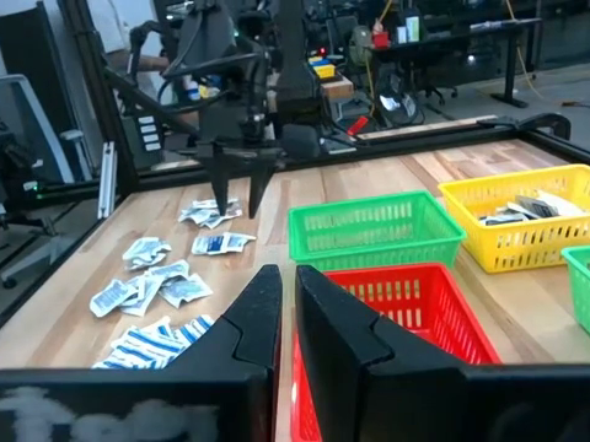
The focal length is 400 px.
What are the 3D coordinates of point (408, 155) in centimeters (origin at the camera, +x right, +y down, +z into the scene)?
(20.2, -11.8, 73.7)

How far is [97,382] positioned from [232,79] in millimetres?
411

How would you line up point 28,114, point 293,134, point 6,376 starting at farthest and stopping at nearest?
1. point 28,114
2. point 293,134
3. point 6,376

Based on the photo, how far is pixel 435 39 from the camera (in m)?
3.45

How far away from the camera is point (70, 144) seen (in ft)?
6.45

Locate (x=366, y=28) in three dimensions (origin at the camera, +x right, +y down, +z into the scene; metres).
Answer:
(0.644, -1.747, 3.680)

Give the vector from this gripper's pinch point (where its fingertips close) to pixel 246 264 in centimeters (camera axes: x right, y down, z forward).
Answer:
(-5.7, 3.2, 35.2)

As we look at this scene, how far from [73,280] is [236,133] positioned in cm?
28.0

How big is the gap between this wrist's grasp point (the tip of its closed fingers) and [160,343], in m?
0.27

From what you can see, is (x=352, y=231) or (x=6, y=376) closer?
(x=6, y=376)

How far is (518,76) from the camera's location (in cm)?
462.8

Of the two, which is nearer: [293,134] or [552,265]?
[552,265]

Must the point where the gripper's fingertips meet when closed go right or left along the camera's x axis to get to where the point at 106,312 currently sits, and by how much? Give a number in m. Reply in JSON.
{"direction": "left", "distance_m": 0.196}

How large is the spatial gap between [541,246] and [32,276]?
2.38m

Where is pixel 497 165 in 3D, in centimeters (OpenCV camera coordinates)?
(30.8, -8.6, 64.0)

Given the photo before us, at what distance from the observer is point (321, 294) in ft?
0.29

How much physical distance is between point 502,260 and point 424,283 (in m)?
0.11

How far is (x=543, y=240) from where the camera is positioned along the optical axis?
369 mm

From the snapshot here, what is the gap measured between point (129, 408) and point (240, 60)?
0.40 metres

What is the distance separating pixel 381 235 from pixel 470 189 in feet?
0.35

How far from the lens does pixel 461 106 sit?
13.197 feet

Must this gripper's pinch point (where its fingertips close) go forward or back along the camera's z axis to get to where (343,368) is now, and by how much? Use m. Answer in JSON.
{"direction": "back", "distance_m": 0.038}

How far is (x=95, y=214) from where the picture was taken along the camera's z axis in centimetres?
70.1

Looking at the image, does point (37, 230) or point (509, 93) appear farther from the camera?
point (509, 93)

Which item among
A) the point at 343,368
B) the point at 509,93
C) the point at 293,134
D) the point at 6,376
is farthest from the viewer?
the point at 509,93

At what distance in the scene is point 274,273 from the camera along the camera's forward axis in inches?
4.01

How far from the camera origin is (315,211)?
1.494 feet
